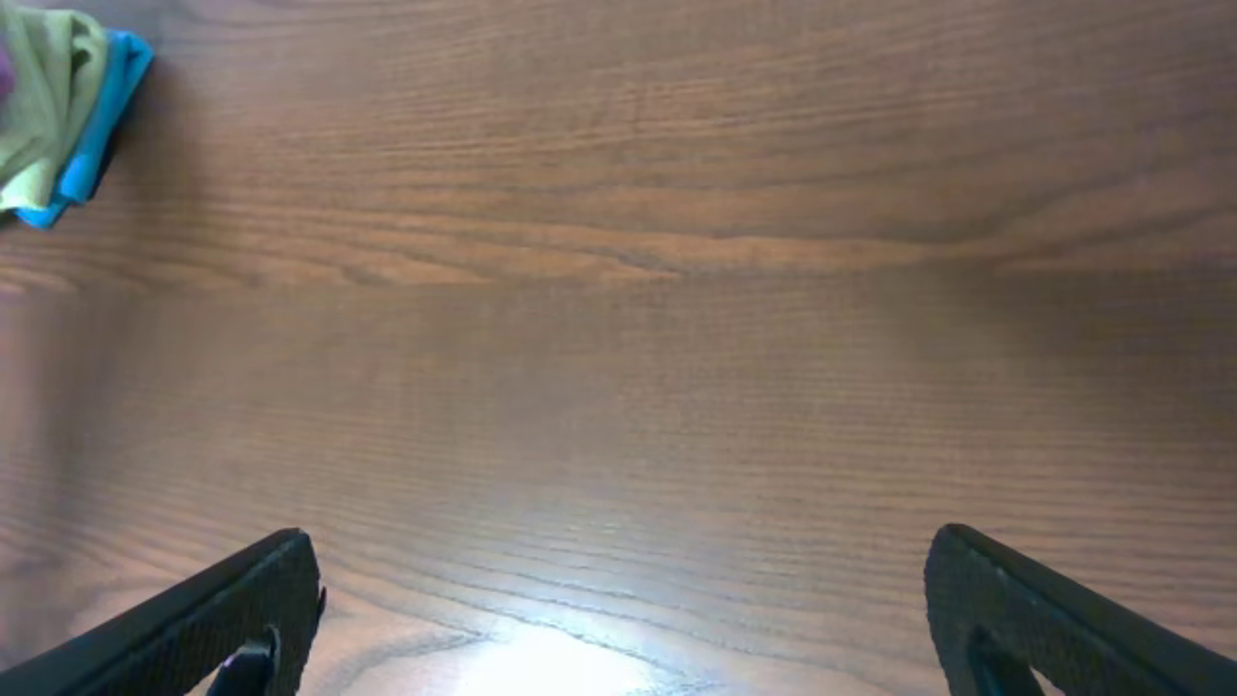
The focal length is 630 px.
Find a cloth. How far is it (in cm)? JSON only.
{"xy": [130, 55], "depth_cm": 48.3}
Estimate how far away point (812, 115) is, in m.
0.311
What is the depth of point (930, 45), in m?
0.299
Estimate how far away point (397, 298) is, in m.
0.365
